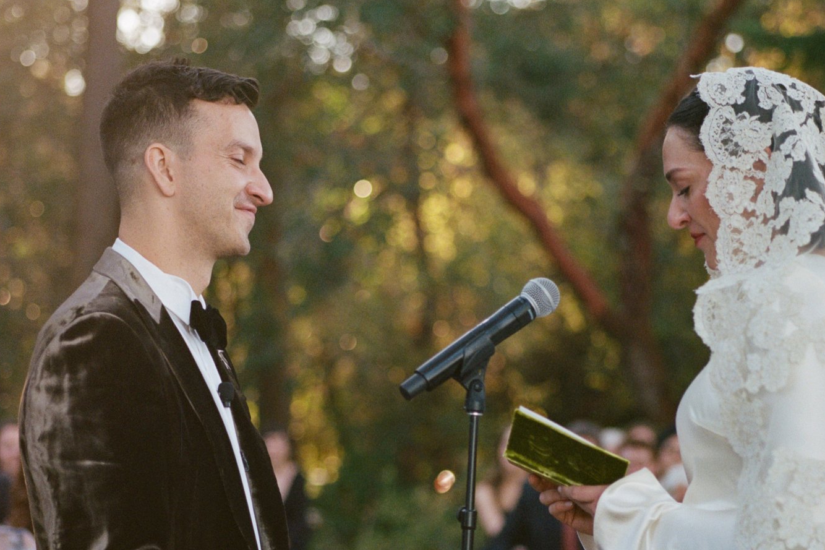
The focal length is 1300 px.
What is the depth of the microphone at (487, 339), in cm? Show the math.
Edges: (408, 400), (556, 284)
True span parallel to the image plane ~ 40.7 cm
Span in pixels = sqrt((556 - 408)**2 + (400 - 284)**2) = 188 px
Distance = focal length * true span / span in pixels = 1300 * 40.7 / 188 = 281.4 cm
